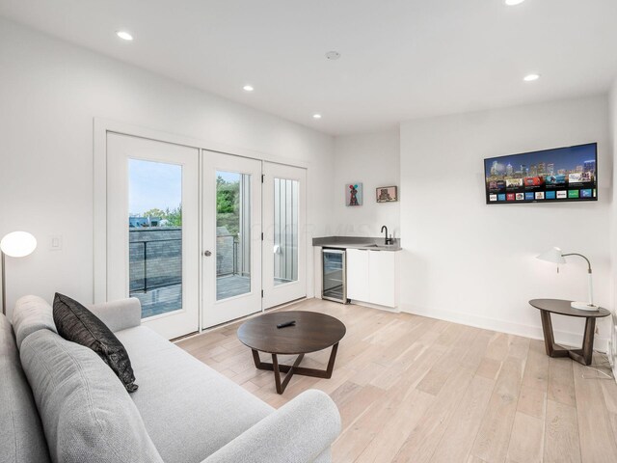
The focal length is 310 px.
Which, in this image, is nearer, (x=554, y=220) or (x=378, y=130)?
(x=554, y=220)

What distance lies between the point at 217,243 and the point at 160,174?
96cm

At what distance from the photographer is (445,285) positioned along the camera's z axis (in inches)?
157

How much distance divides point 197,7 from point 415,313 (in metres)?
4.05

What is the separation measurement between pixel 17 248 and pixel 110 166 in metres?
0.96

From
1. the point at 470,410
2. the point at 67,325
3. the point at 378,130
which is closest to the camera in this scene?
the point at 67,325

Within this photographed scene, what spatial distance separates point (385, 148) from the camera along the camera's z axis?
481 cm

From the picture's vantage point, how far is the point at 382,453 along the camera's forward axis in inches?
67.9

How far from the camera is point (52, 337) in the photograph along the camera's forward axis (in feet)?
4.07

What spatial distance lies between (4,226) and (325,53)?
2732 mm

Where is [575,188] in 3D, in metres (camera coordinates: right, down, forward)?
(2.67, -0.43, 3.07)

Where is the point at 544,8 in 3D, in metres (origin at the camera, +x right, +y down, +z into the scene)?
(1.49, -1.42, 1.95)

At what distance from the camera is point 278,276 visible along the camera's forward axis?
14.3 feet

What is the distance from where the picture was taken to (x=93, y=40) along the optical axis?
2430 millimetres

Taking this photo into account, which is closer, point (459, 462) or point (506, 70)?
point (459, 462)

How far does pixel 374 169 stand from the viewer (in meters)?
4.91

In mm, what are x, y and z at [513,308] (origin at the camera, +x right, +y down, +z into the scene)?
(2364, 884, 3547)

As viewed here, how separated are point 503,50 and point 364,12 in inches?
49.0

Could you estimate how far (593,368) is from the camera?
2.69 meters

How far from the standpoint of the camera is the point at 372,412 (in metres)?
2.09

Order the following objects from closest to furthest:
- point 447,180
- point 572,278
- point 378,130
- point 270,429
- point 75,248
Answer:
point 270,429
point 75,248
point 572,278
point 447,180
point 378,130

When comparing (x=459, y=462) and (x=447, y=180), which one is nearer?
(x=459, y=462)

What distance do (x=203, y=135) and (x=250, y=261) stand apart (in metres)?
1.60
